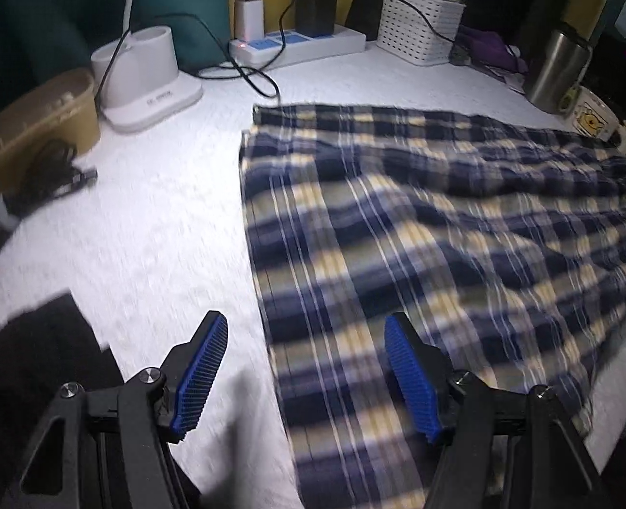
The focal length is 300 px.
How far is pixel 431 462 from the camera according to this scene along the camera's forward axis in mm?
104

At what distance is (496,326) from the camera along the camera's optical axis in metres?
0.137

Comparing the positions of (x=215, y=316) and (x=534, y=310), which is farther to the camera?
(x=534, y=310)

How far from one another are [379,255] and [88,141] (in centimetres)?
26.5

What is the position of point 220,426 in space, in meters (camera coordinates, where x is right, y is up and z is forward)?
(-0.045, -0.085, 0.123)

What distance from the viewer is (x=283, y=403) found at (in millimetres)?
132

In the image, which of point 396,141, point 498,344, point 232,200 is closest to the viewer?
point 498,344

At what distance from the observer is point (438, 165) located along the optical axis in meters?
0.198

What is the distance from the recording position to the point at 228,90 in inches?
10.67

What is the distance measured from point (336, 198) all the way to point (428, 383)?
13.2cm

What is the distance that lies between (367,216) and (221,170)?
0.370 ft

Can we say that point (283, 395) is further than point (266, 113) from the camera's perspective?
No

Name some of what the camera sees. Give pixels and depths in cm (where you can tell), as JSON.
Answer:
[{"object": "white counter", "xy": [154, 231], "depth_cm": 17.4}, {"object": "power strip", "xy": [299, 42], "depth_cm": 30.0}, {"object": "black cable", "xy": [247, 77]}, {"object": "pants", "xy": [430, 231], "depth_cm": 16.6}]

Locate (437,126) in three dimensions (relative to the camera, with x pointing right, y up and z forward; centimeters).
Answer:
(11.0, 11.0, 22.6)

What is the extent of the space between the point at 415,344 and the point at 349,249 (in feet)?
0.268

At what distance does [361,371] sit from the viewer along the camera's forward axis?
0.446ft

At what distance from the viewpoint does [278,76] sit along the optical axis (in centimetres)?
29.4

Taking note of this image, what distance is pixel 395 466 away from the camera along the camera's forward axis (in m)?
0.103
